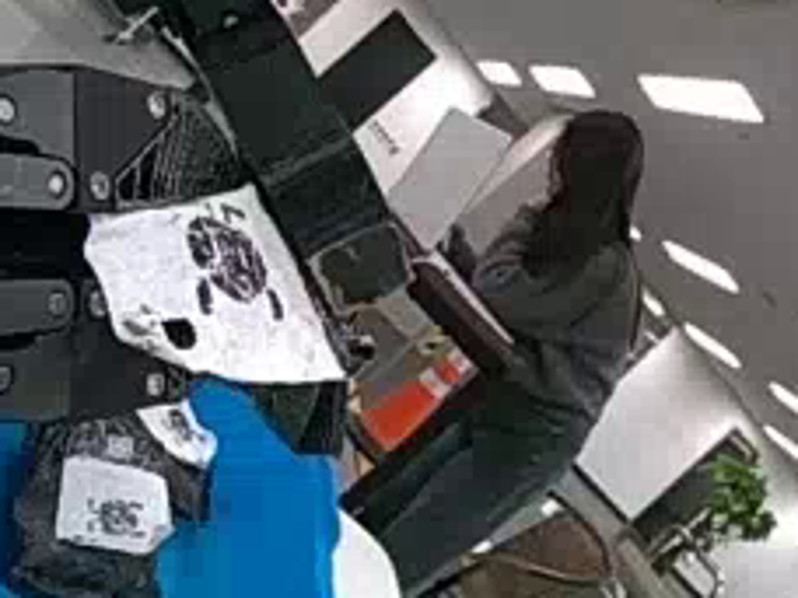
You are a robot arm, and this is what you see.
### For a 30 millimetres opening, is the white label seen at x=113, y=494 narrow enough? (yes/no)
no

